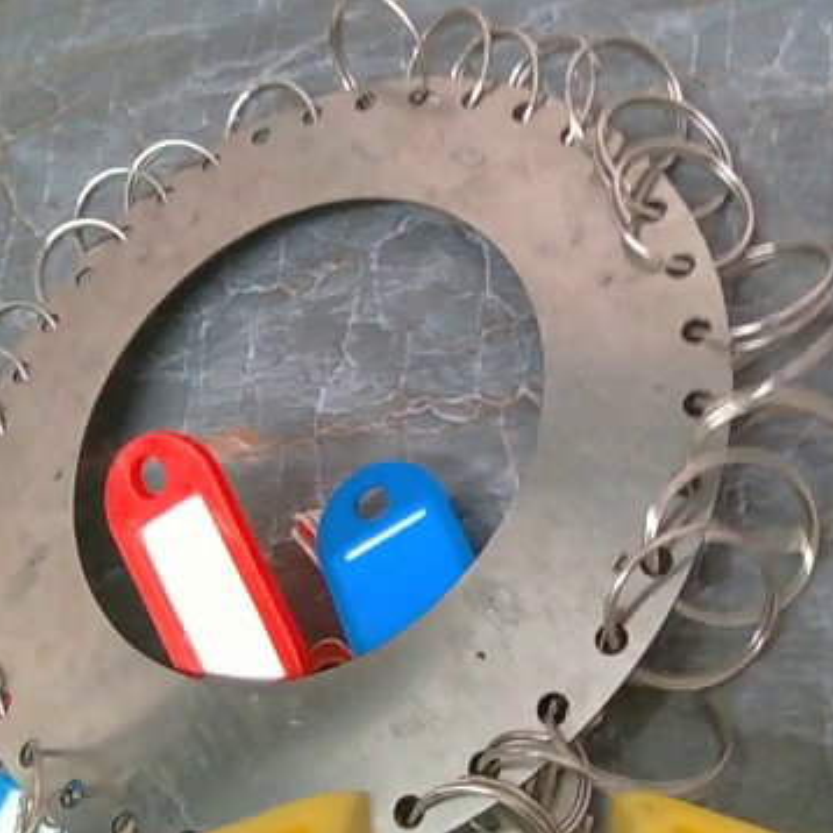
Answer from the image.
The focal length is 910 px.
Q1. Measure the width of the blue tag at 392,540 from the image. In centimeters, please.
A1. 2.1cm

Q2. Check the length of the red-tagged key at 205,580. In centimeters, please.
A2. 3.9cm

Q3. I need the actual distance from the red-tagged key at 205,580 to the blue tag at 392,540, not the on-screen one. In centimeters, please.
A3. 2.8cm

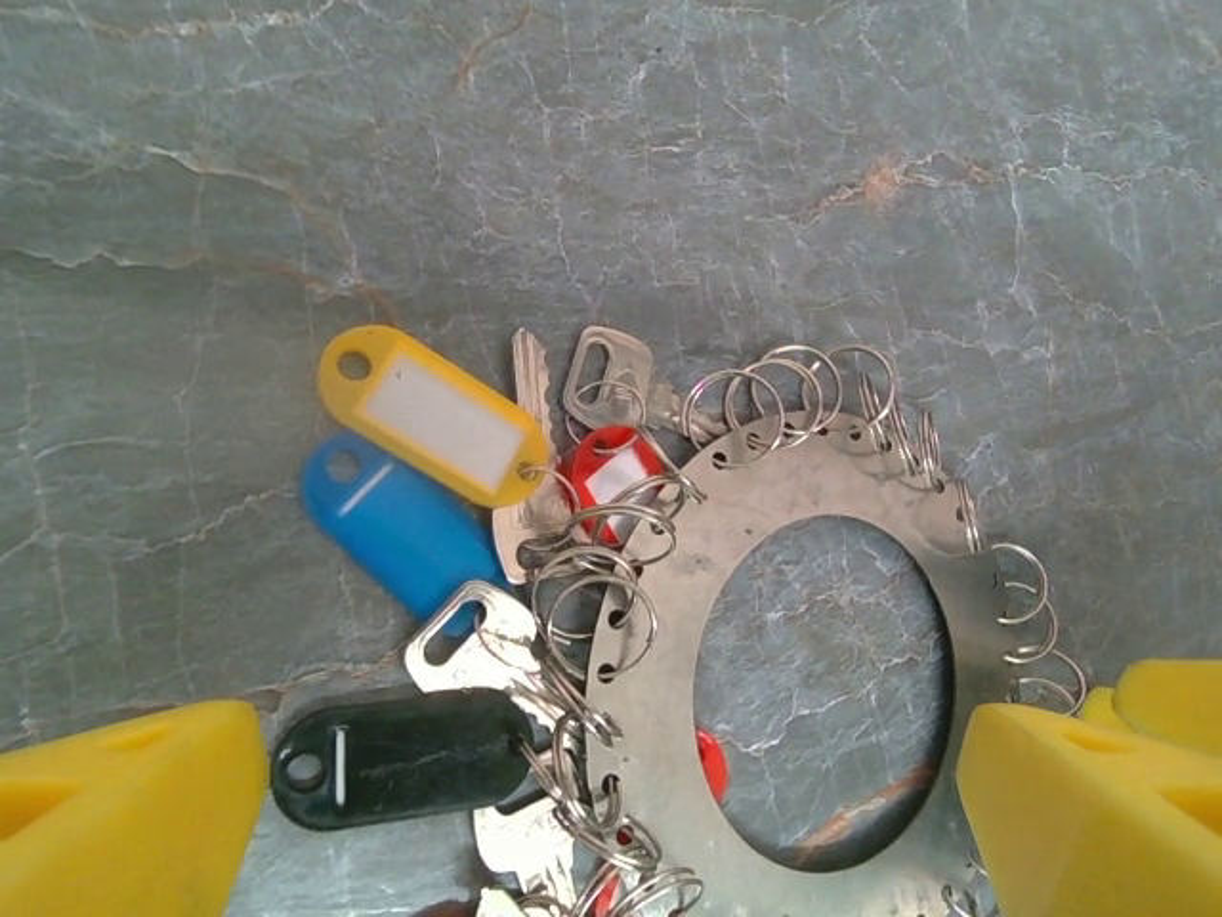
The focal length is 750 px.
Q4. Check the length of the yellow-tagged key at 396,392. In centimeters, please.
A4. 4.9cm

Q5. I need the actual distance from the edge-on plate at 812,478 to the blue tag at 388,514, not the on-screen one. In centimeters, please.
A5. 10.5cm

